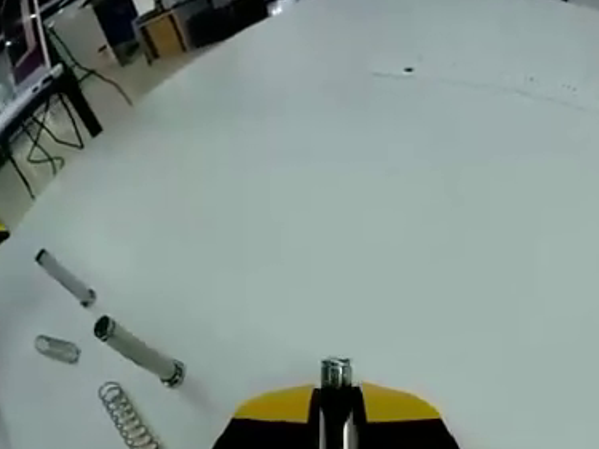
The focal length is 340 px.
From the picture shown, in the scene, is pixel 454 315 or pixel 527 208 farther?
pixel 527 208

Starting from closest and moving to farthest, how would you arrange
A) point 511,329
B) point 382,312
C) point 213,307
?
point 511,329 < point 382,312 < point 213,307

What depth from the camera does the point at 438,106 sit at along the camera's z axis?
273 mm

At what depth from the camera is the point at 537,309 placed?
13.2 cm

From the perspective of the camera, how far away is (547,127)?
0.217 meters

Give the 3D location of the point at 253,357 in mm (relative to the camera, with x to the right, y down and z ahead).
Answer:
(-25, 67, 163)

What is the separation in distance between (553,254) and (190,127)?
392 millimetres

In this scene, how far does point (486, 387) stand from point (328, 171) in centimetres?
18.0

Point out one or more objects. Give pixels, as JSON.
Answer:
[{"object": "metal pin", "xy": [334, 390]}]

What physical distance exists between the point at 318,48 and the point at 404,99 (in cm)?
24.2

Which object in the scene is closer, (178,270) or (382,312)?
(382,312)

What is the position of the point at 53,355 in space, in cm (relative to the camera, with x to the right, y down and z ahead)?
(-19.7, 9.8, 20.0)

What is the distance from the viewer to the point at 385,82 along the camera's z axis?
1.082ft

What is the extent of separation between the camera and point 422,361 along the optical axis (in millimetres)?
136

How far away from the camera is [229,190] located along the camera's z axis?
0.269 meters

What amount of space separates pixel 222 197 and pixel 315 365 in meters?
0.161

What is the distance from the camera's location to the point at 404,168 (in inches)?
8.93

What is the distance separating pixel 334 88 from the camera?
34.8cm
